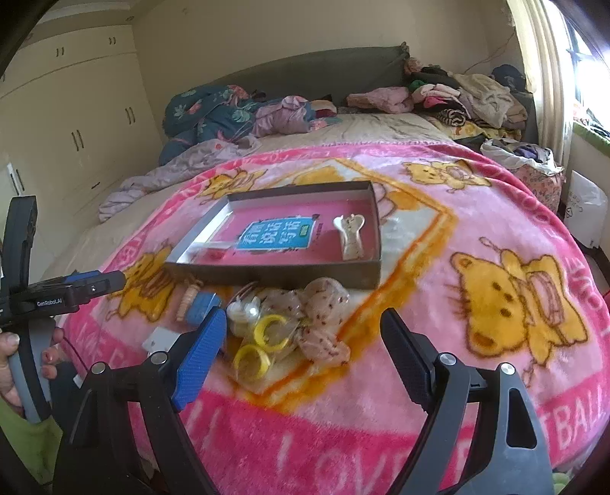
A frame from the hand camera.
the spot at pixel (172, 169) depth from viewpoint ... 1006 mm
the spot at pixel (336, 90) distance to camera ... 1648 mm
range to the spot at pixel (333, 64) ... 1536 mm
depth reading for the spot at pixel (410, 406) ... 148 mm
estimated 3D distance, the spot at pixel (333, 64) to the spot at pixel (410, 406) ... 2219 mm
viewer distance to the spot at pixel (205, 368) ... 87 mm
